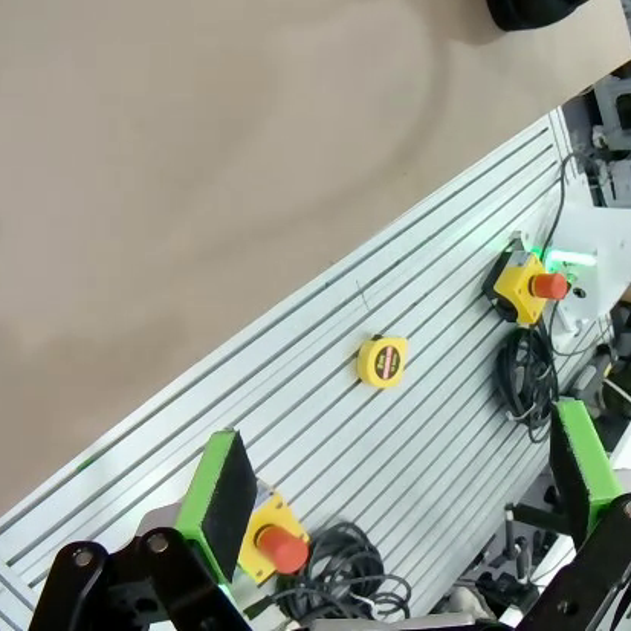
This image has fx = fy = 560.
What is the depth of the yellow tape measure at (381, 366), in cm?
64.8
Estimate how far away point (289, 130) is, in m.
0.39
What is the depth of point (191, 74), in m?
0.33
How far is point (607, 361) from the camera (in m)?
1.03
